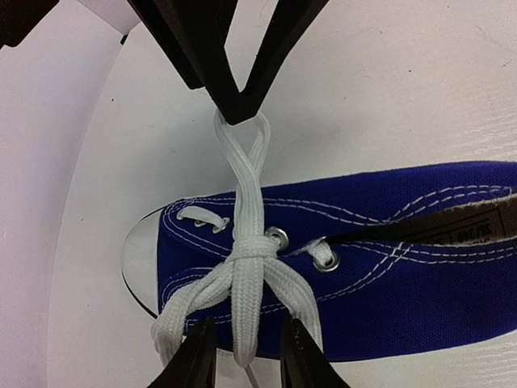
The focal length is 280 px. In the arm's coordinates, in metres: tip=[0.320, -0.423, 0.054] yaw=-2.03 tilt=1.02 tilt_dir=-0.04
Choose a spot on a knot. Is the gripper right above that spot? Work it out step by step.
Knot: at (250, 246)
Where the gripper would land: (252, 328)
Offset right in the image ~ 0.010 m
Offset up in the image ~ 0.028 m
Image right, in the arm's axes = (cos(yaw), sin(yaw)) = (cos(-2.03), sin(-2.03)) = (-0.443, -0.896)
Image up, in the arm's axes = (-sin(yaw), cos(yaw)) = (0.896, -0.443)
Move = offset right * image right + offset up * image up = 0.010 * (-0.443, -0.896) + 0.028 * (0.896, -0.443) = (0.021, -0.021) m
Goal = tip + move = (0.320, -0.423) + (0.021, -0.021) = (0.341, -0.444) m
Length of the move = sqrt(0.021**2 + (-0.021)**2) = 0.030 m
Lined up (within 0.02 m)? 0.030 >= 0.02, so no
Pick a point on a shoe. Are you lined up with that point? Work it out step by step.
Shoe: at (417, 275)
Where the gripper would land: (252, 328)
Offset right in the image ~ 0.059 m
Offset up in the image ~ 0.014 m
Image right, in the arm's axes = (cos(yaw), sin(yaw)) = (cos(-2.03), sin(-2.03)) = (-0.443, -0.896)
Image up, in the arm's axes = (-sin(yaw), cos(yaw)) = (0.896, -0.443)
Move = offset right * image right + offset up * image up = 0.059 * (-0.443, -0.896) + 0.014 * (0.896, -0.443) = (-0.014, -0.059) m
Goal = tip + move = (0.320, -0.423) + (-0.014, -0.059) = (0.306, -0.482) m
Length of the move = sqrt((-0.014)**2 + (-0.059)**2) = 0.061 m
Lined up (within 0.02 m)? 0.061 >= 0.02, so no
